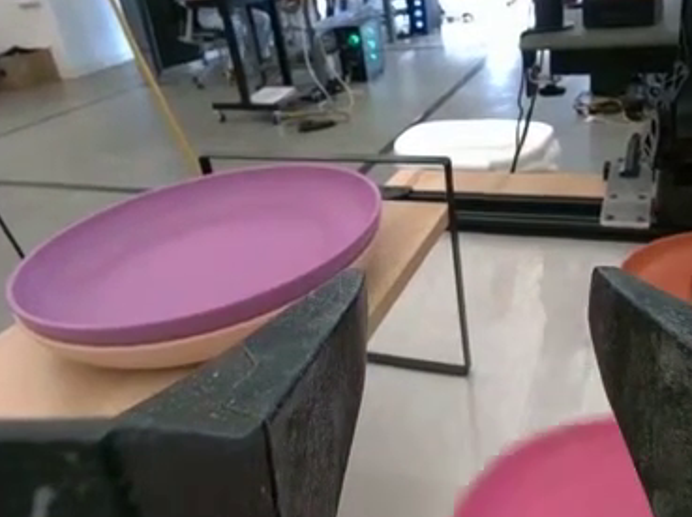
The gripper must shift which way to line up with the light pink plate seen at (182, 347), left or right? left
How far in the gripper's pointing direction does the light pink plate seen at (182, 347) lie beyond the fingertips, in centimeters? 12.3
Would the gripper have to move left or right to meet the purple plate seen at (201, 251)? left
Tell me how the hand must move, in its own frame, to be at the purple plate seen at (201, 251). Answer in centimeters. left by 14.5, then down by 9.6, then forward by 22.9
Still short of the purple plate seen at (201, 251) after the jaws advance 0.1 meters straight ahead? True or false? True.
